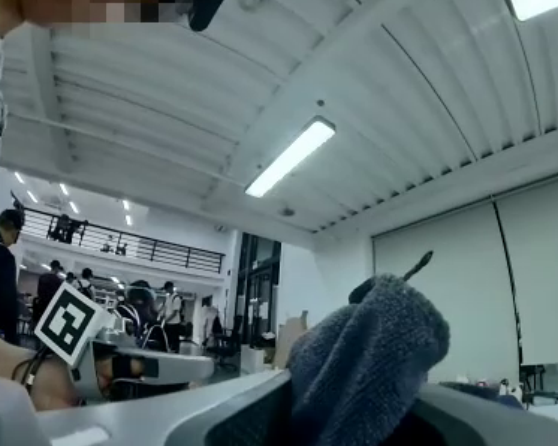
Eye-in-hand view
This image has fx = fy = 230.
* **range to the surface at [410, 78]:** 4.6 ft
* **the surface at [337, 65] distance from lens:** 4.8 ft
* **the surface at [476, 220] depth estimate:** 6.4 ft
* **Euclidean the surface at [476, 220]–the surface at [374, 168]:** 4.4 ft
